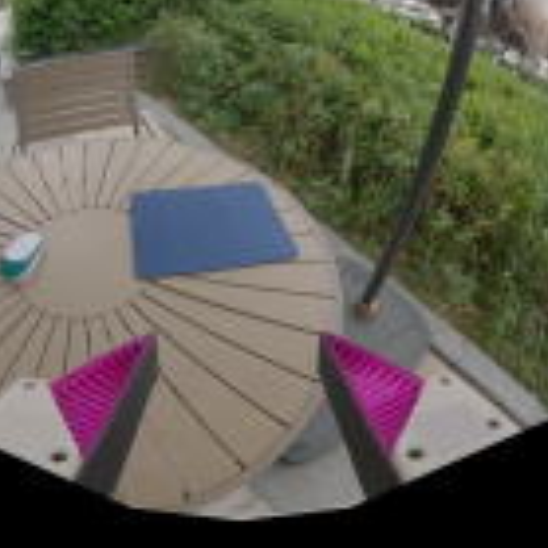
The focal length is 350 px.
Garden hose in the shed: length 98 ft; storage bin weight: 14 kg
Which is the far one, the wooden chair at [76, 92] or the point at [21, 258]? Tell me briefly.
The wooden chair, by depth.
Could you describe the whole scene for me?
A round, slatted tan table stands outdoors beside dense green bushes, with a flat blue mat and a small white and teal object on top. A slatted chair sits on the far side and a dark pole rises from a grey base on the right. Two gripper fingers with bright magenta ribbed insides reach in from the bottom.
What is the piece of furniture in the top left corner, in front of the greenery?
A slatted chair
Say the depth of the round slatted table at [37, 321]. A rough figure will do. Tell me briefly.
38 cm, roughly.
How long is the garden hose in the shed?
The garden hose in the shed is 98 ft long.
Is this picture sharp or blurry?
Blurry
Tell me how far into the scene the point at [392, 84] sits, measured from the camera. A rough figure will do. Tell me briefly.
159 cm or so.
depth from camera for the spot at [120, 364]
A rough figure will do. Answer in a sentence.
The camera is 13 cm from the spot at [120, 364].
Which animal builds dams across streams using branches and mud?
Beavers build dams across streams using branches and mud.
